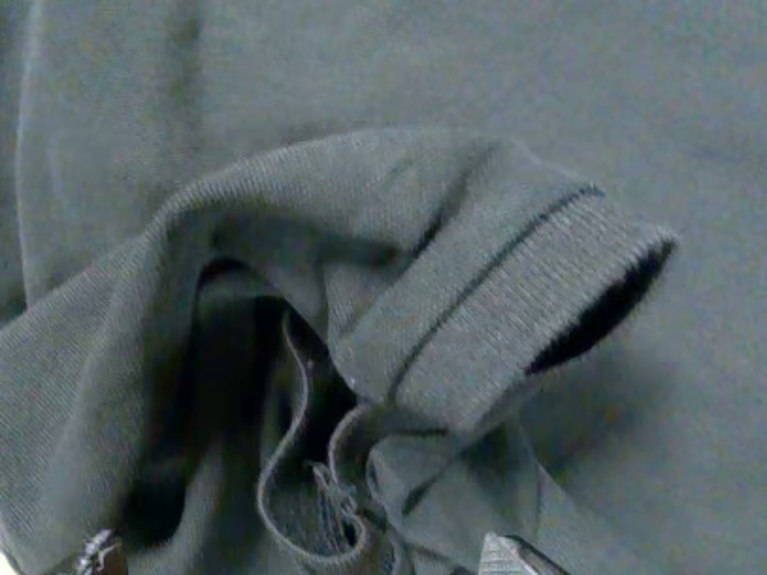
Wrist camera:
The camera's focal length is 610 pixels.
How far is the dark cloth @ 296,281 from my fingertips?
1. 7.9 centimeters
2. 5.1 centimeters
2
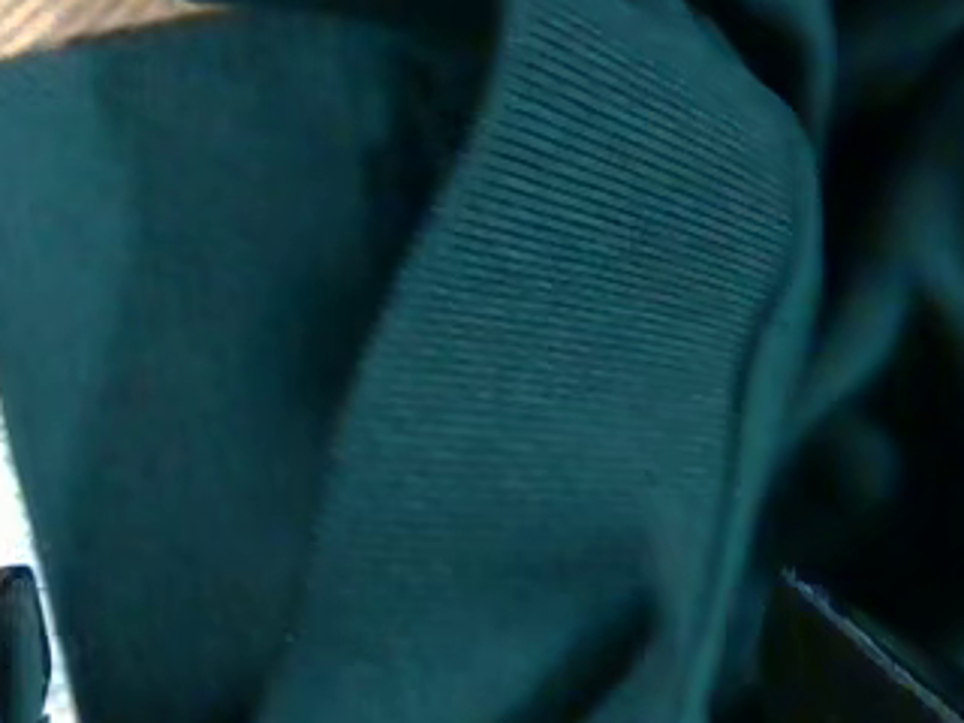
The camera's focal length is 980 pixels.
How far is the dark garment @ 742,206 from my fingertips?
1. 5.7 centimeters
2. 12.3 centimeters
1
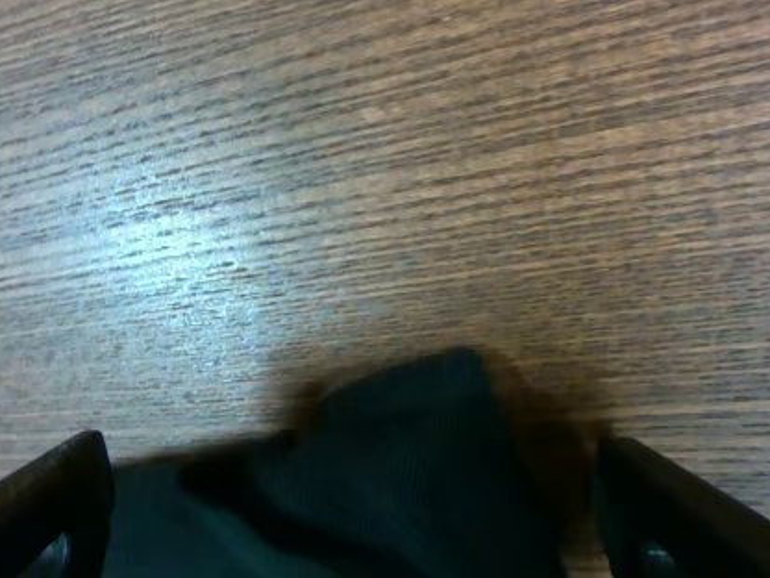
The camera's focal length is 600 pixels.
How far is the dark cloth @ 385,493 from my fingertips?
1.3 centimeters.
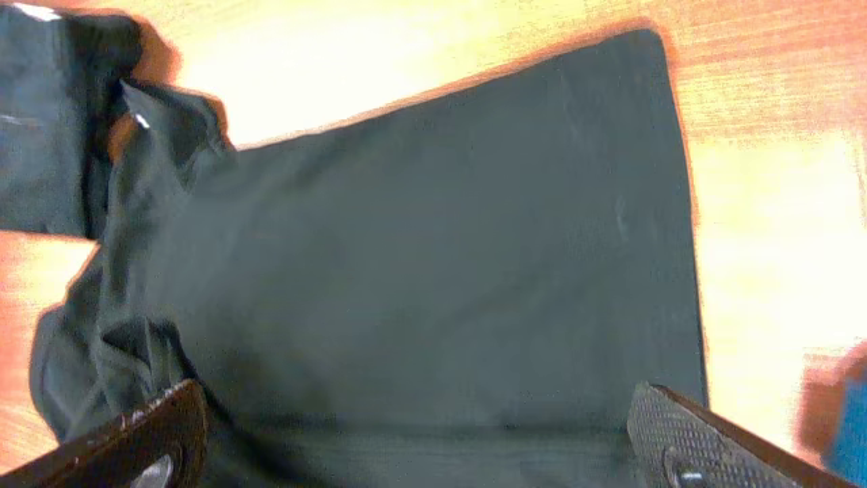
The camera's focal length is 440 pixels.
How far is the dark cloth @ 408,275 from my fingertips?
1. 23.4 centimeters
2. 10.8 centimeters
1
